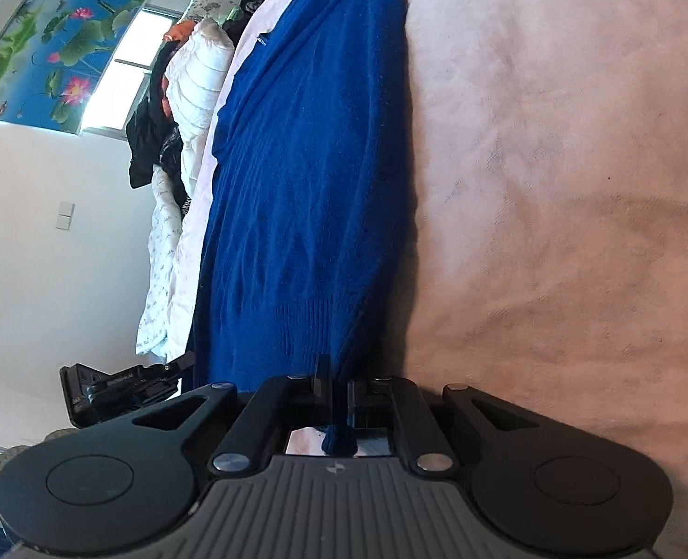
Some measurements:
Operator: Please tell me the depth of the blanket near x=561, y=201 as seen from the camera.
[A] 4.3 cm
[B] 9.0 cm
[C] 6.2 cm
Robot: [B]
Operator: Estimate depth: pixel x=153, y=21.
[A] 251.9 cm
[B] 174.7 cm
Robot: [B]
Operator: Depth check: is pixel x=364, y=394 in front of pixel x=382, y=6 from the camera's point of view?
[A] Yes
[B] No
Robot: [A]
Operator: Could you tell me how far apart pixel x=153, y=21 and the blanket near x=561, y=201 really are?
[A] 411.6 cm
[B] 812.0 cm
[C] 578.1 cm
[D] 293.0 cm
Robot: [D]
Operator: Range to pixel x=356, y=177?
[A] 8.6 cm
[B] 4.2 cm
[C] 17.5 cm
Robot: [C]
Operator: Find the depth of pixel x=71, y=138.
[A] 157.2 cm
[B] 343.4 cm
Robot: [A]
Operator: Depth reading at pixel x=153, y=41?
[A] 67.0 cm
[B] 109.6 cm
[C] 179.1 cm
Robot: [C]
